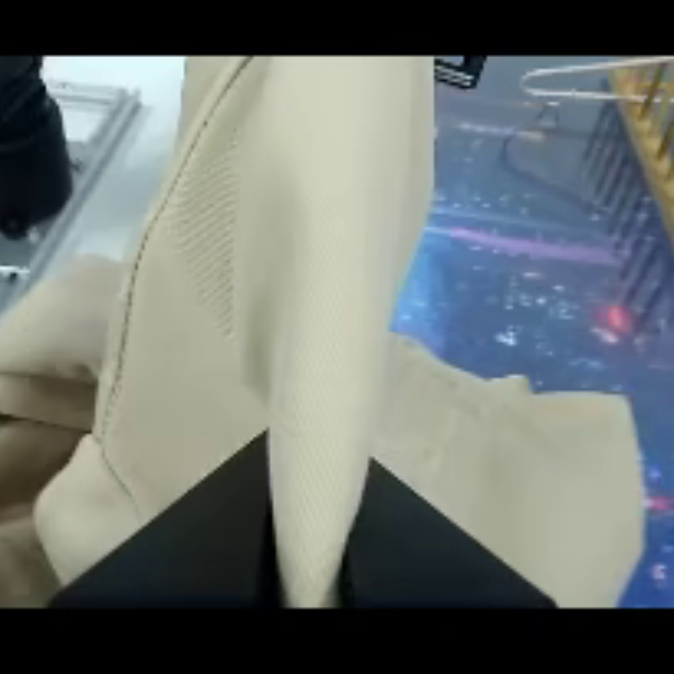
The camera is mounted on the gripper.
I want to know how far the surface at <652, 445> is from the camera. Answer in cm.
49.5 centimeters, roughly.
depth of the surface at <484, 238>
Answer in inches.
Looks like 25.4 inches.
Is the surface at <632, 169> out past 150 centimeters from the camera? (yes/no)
no
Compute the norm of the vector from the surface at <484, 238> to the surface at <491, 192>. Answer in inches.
2.9 inches or so.
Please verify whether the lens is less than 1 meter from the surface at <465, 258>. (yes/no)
yes
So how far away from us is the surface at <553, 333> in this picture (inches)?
Roughly 22.3 inches from the viewpoint.
